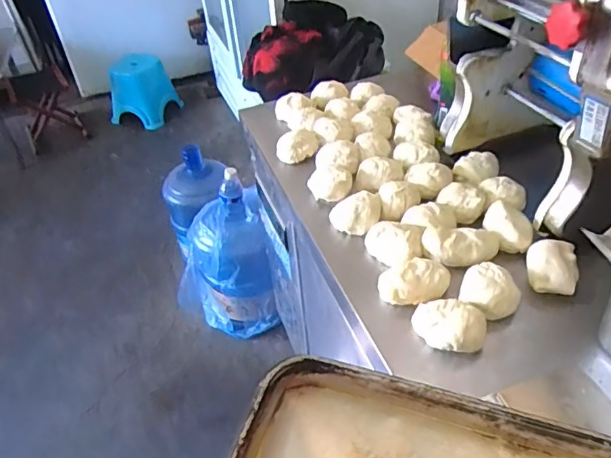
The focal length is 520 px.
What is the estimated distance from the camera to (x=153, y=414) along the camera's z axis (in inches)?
55.66

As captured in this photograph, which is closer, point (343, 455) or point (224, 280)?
point (343, 455)

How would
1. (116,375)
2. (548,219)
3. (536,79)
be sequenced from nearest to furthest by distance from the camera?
1. (548,219)
2. (536,79)
3. (116,375)

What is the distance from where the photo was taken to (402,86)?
1.123m

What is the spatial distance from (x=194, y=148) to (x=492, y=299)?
1.269m

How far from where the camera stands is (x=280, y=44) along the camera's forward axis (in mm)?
1410

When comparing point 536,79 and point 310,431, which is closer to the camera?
point 310,431

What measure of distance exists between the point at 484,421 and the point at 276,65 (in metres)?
1.122

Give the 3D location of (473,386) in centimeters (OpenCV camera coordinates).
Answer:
(18.5, 17.4, 57.2)

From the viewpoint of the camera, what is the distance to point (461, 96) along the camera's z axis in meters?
0.819

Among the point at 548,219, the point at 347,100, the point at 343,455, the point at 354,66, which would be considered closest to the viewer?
the point at 343,455

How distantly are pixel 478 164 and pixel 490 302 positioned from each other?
0.278 meters

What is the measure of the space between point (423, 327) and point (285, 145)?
0.451 meters

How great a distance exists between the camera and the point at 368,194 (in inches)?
30.42

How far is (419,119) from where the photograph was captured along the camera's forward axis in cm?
93.6

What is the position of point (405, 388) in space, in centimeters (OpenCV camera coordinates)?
(8.2, 13.2, 42.7)

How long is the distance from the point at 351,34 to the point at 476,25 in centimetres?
76.3

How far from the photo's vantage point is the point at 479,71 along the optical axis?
2.579ft

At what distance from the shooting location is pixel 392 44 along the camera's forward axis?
1.625 meters

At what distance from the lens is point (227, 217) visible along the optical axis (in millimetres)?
1477

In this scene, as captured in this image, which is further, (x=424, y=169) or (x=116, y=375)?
(x=116, y=375)

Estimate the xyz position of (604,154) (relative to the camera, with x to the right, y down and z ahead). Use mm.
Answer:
(334, -83, 580)

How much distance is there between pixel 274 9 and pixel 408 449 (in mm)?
1404
